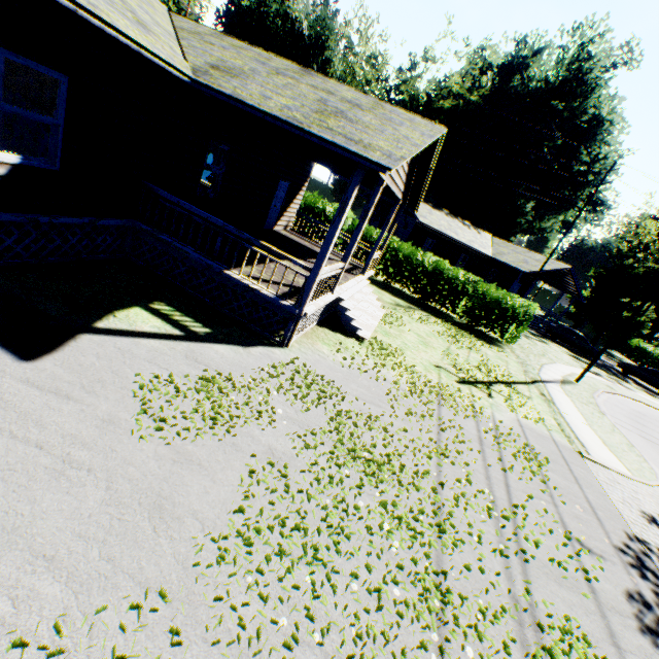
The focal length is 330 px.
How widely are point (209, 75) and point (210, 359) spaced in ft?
19.3

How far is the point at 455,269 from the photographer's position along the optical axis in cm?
1947

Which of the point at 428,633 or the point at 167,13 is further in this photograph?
the point at 167,13

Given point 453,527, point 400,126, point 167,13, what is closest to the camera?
point 453,527

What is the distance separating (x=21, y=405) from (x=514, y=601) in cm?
691

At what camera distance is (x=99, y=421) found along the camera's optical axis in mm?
4273

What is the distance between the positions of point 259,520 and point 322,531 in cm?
83

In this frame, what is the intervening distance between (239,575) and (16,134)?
38.8ft

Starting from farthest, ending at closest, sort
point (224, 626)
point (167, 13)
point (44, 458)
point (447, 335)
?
point (447, 335) > point (167, 13) > point (44, 458) > point (224, 626)

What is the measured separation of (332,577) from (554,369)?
66.7ft

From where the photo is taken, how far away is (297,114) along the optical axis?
657 cm

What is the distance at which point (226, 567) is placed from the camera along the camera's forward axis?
342cm

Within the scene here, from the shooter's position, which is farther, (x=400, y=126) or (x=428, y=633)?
(x=400, y=126)

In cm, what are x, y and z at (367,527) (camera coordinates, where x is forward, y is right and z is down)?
(454, 52, 273)

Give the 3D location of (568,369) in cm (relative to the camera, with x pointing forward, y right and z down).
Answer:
(2125, 1544, 256)

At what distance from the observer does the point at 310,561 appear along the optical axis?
12.4ft

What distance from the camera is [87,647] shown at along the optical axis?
255 centimetres

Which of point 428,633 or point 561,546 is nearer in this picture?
point 428,633

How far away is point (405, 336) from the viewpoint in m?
13.1

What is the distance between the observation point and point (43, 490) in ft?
11.0

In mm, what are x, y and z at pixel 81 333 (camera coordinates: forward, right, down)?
(5574, -4189, 61)

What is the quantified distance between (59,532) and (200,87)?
747cm

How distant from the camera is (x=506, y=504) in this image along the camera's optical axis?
6.32 metres
